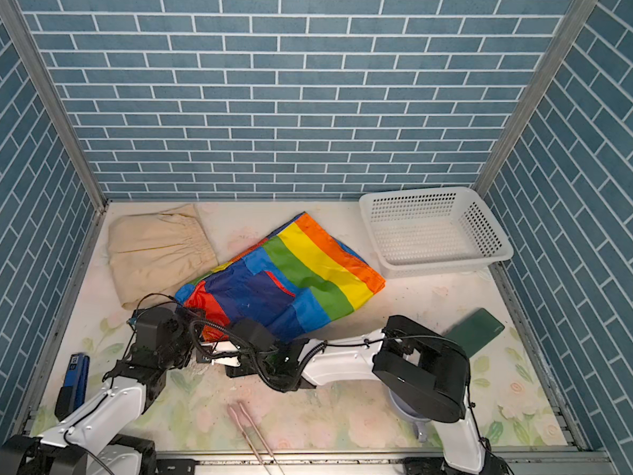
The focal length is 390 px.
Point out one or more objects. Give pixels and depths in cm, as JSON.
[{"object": "pink chopstick pair", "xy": [249, 420], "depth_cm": 79.8}]
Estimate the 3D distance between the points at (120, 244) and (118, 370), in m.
0.521
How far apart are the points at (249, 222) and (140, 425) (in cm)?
59.7
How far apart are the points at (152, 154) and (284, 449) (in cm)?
84.2
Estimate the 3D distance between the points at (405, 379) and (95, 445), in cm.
40.1
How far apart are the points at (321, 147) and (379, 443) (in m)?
0.754
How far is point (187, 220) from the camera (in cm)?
112.0
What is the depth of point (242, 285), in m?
1.006
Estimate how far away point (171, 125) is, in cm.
106.1
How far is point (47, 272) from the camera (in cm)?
98.9
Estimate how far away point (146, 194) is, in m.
1.272
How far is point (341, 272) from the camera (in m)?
1.052
